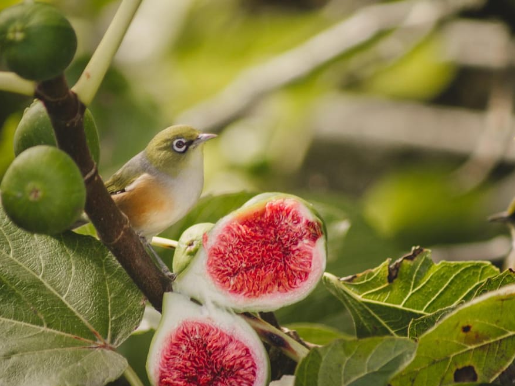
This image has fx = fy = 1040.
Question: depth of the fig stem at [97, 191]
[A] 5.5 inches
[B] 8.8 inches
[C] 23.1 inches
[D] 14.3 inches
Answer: D

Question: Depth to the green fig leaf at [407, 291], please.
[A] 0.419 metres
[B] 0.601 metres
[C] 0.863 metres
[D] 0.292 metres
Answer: A

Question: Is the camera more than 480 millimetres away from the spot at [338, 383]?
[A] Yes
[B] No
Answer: B

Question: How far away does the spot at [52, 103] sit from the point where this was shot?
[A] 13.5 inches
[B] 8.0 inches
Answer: A

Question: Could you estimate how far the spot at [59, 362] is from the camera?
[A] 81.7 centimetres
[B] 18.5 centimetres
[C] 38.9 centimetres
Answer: C

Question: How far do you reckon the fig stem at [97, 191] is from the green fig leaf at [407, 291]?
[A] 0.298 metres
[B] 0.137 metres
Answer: B

